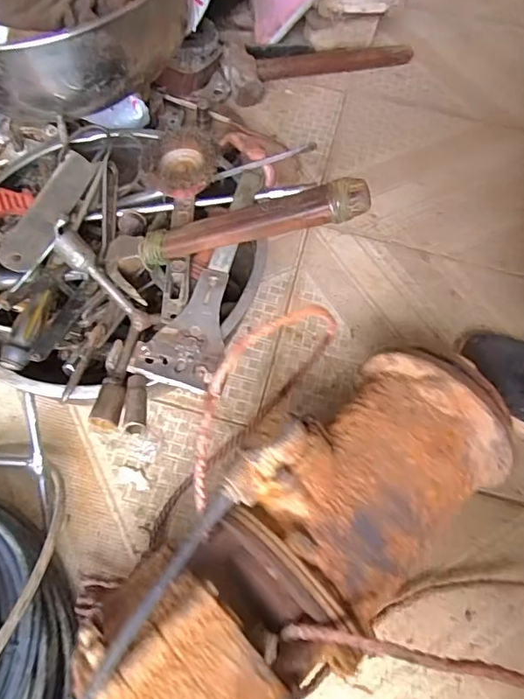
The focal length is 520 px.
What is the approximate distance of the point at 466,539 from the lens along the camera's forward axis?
0.561m

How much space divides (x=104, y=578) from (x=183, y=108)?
0.641 m

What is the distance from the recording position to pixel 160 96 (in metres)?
0.742

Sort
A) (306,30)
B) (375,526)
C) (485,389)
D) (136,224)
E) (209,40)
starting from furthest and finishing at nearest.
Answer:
1. (306,30)
2. (209,40)
3. (136,224)
4. (485,389)
5. (375,526)

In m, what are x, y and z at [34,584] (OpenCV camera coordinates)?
(-0.179, 0.183, 0.412)

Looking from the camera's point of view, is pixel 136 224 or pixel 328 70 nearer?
pixel 136 224

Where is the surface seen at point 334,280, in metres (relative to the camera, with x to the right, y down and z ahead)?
(0.094, -0.093, 0.688)

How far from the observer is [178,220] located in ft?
1.680

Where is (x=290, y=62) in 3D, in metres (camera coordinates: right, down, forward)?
(0.048, -0.494, 0.867)

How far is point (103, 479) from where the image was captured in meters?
0.545

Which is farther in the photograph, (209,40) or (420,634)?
(209,40)

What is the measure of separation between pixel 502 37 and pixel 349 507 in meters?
1.079

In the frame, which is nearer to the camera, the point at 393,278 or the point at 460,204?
the point at 393,278

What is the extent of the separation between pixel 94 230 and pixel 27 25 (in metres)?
0.268

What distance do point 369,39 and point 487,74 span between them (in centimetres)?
23.2

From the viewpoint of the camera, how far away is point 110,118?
0.646 m

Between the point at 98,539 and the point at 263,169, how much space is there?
411 mm

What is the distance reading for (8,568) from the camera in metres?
0.438

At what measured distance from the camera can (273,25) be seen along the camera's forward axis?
35.29 inches

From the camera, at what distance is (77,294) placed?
1.688ft

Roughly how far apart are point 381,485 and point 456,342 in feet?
0.981

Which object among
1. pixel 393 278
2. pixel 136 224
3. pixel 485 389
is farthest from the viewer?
pixel 393 278

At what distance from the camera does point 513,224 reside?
76.4 cm
